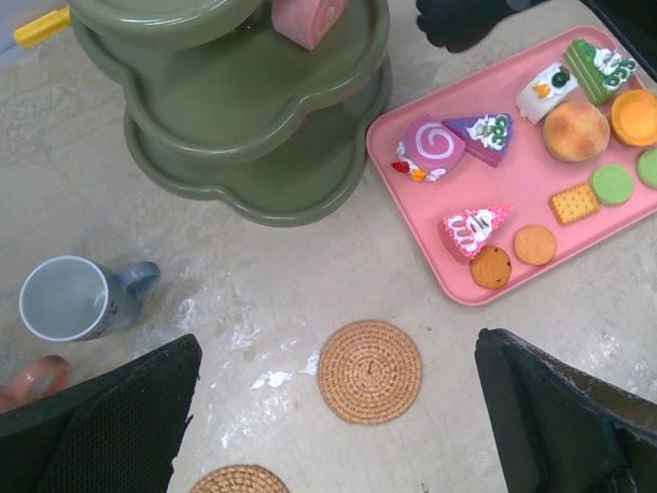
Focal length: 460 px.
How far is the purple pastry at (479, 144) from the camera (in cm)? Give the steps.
Actual span ≈ 4.4 cm
Edges: (477, 116), (481, 160)
Span in the image = sqrt((481 - 477)^2 + (160 - 116)^2) = 44 px
Distance = focal length * actual span / span in the image = 460 * 4.4 / 44 = 46.0 cm
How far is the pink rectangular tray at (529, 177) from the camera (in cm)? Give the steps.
Actual span ≈ 22.0 cm
Edges: (482, 70), (581, 251)
Span in the image = sqrt((581 - 482)^2 + (251 - 70)^2) = 206 px
Distance = focal length * actual span / span in the image = 460 * 22.0 / 206 = 49.1 cm
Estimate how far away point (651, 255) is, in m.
0.482
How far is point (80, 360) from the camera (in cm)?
43.9
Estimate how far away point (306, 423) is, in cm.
43.8
